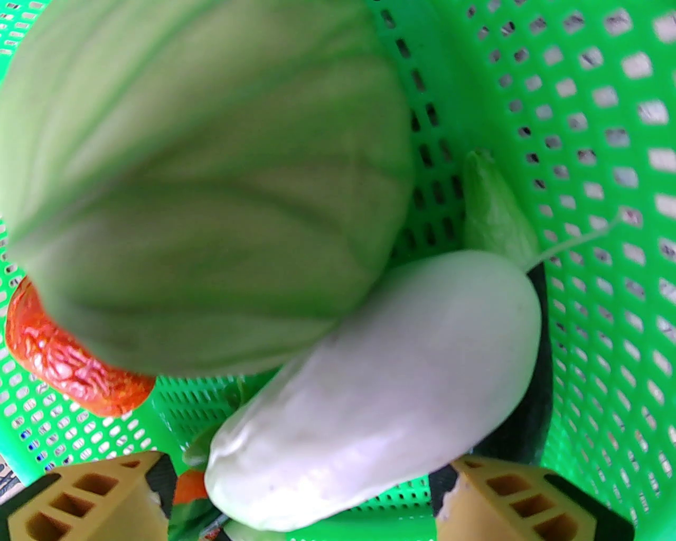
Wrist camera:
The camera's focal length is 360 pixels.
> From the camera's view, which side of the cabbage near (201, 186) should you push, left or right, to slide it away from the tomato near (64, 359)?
Left.
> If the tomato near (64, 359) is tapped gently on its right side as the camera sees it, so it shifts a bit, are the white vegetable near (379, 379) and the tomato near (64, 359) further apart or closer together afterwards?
Further apart.
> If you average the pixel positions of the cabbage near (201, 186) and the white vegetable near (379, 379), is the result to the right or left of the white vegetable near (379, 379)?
Left.
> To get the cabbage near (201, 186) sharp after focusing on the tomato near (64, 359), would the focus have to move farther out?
No.
